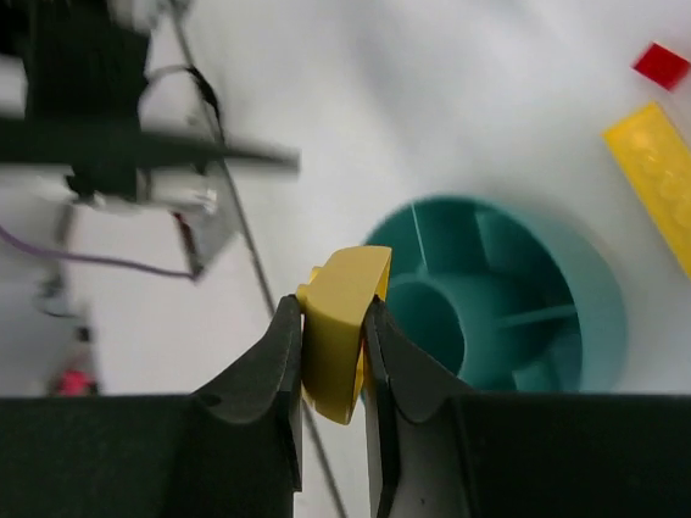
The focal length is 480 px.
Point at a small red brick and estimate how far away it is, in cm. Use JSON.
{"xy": [662, 66], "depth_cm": 26.3}
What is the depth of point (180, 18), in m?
0.704
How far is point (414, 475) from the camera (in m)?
0.053
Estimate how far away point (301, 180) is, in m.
0.486
